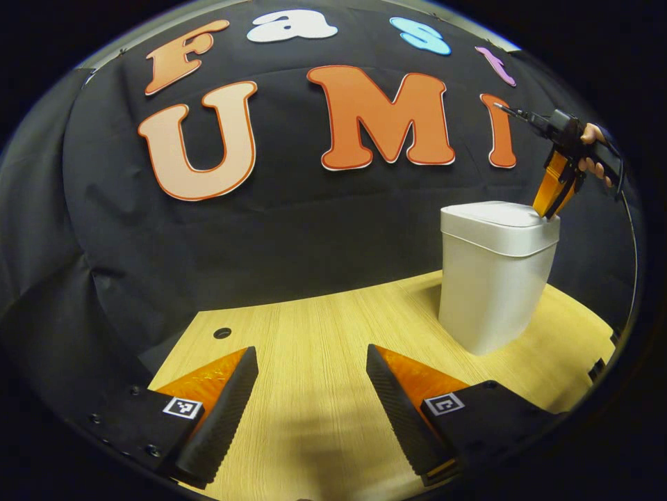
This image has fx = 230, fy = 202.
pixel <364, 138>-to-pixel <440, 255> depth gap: 88 mm
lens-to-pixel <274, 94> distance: 144 mm
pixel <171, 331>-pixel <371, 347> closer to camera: Pixel <371, 347>
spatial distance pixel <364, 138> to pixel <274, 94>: 92 mm
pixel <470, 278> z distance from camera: 149 mm
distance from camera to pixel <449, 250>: 168 mm
